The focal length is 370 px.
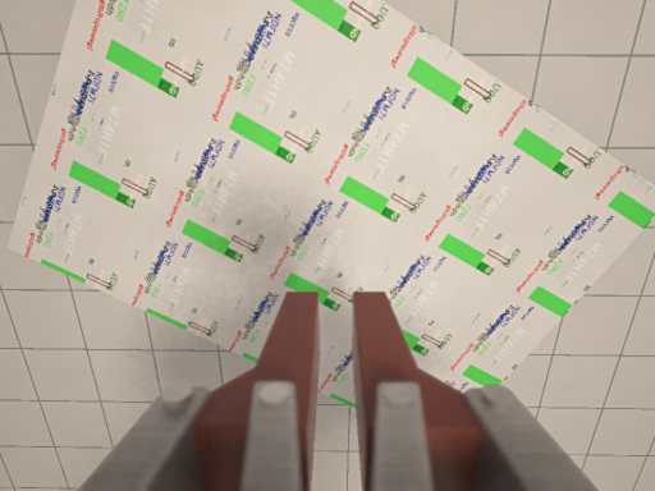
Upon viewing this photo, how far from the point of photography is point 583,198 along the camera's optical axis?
0.521 ft

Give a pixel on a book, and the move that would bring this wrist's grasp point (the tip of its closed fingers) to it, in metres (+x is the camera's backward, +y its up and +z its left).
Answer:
(317, 182), offset (-0.057, 0.049, 0.006)

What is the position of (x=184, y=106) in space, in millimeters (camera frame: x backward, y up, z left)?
(-148, 56, 57)

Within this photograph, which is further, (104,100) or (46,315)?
(46,315)

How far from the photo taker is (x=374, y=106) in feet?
0.483

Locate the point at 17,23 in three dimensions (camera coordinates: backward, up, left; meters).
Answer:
(-0.147, 0.088, 0.123)

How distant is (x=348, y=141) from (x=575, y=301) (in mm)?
132

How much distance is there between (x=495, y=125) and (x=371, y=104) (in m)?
0.051

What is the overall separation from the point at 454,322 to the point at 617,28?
13.8 centimetres

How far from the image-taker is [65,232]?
16.7 cm

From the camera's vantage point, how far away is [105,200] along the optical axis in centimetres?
16.2

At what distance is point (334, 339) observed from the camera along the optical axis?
0.609ft

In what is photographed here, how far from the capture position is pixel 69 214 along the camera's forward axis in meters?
0.164

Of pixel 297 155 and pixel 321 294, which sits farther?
pixel 321 294

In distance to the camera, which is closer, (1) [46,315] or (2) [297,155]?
(2) [297,155]

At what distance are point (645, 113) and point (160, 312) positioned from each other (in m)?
0.234

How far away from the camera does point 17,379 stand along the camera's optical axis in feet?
0.685

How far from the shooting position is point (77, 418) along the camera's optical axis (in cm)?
21.8
